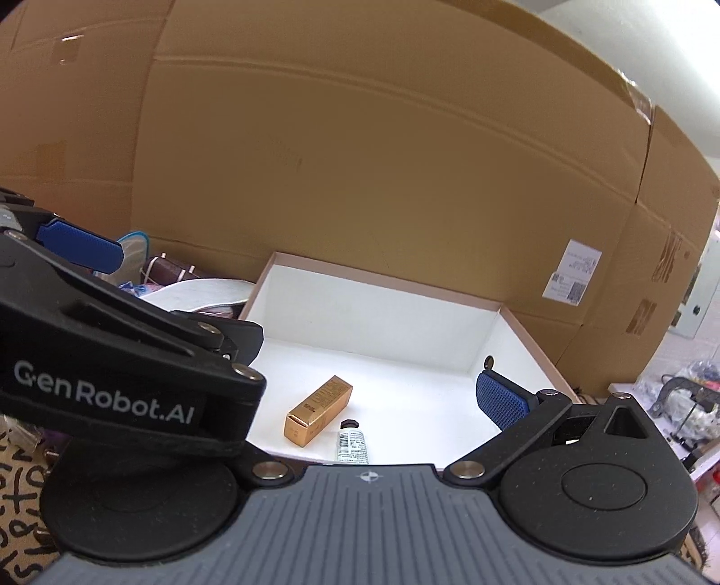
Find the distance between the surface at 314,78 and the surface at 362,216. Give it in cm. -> About 16.4 centimeters, straight-line.
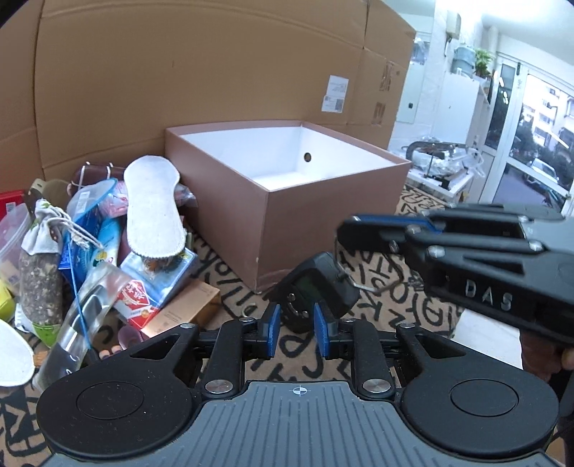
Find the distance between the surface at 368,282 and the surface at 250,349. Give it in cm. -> About 25.2 centimeters, straight-line.
